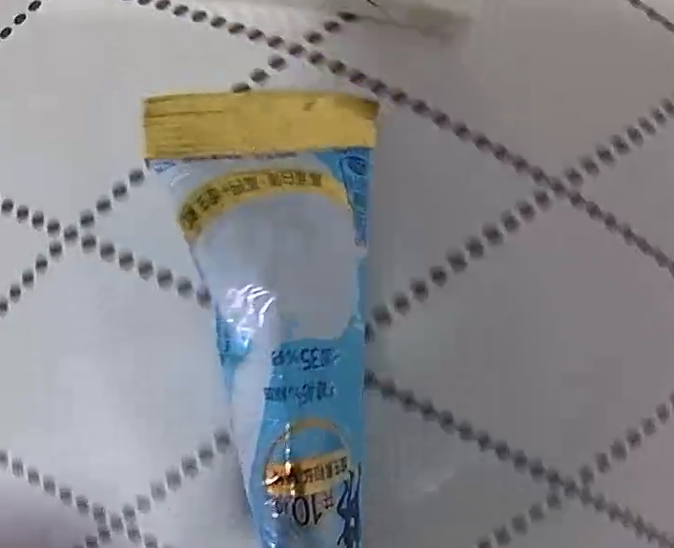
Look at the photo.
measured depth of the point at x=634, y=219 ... 137 mm
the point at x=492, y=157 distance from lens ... 137 mm
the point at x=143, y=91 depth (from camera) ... 137 mm
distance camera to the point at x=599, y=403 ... 137 mm
